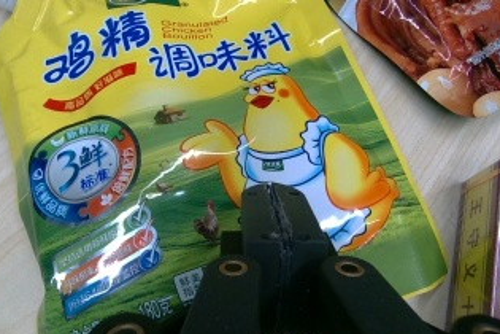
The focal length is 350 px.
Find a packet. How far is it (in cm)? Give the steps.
Location: (175, 102)
Edge pixels: (18, 194), (378, 110)
Size in the image = √((378 - 18)² + (194 - 110)²) = 370 px
Real size ≈ 14.3 cm
Distance = focal length × real size / size in the image = 350 × 14.3 / 370 = 13.5 cm
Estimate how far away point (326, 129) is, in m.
0.126
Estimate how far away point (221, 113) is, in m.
0.126
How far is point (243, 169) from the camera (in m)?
0.117
